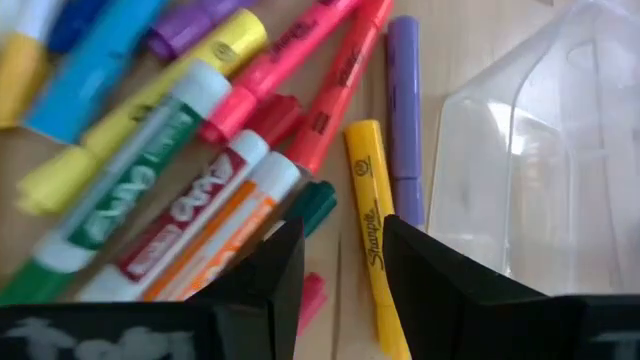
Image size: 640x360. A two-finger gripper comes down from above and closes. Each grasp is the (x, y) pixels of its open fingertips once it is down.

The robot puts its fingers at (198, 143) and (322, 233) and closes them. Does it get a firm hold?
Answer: No

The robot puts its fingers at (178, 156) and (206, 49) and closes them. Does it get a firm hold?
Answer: No

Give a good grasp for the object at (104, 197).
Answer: [[143, 61], [239, 138]]

